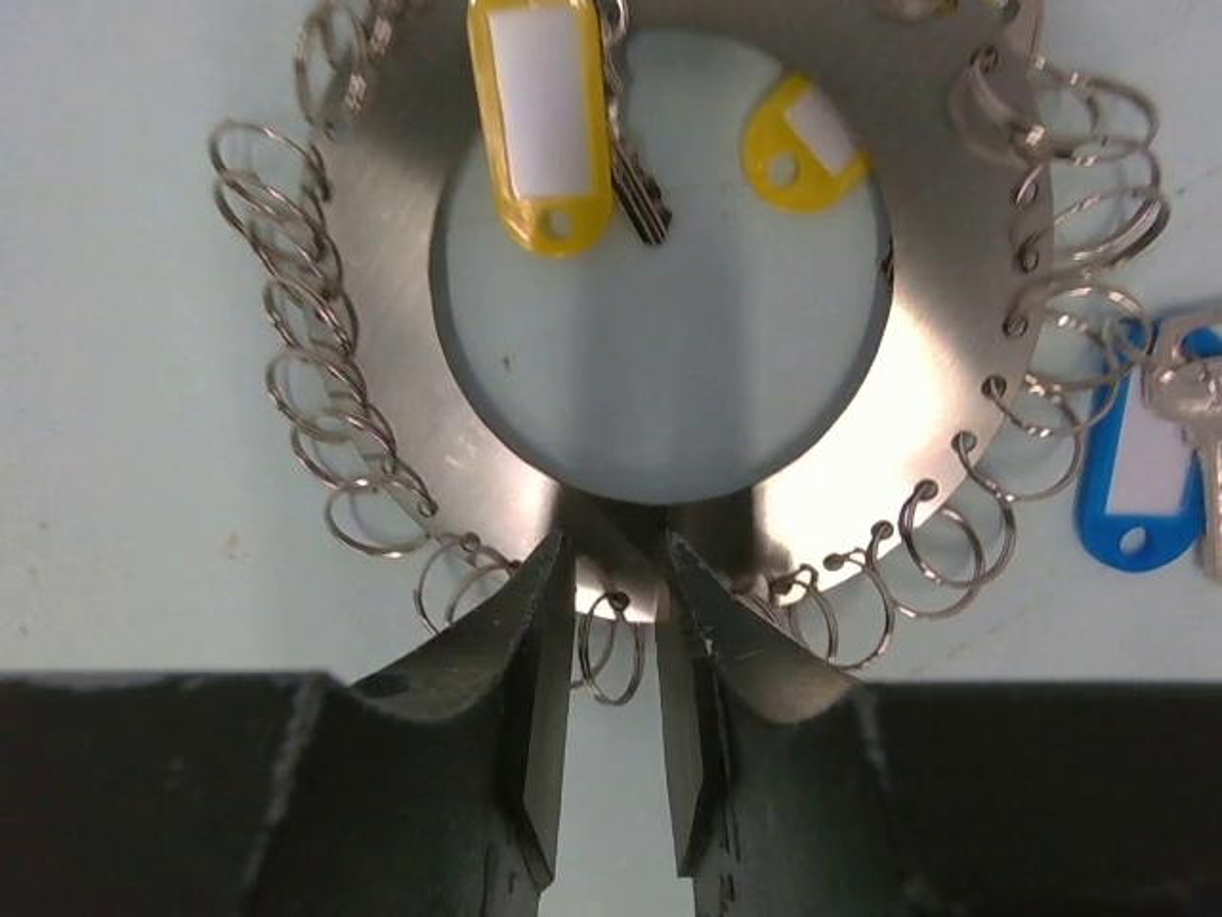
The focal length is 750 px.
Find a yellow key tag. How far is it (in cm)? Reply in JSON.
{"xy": [537, 48], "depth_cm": 13.4}
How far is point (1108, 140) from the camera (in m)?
0.138
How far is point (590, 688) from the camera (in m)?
0.160
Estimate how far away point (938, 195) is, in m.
0.141
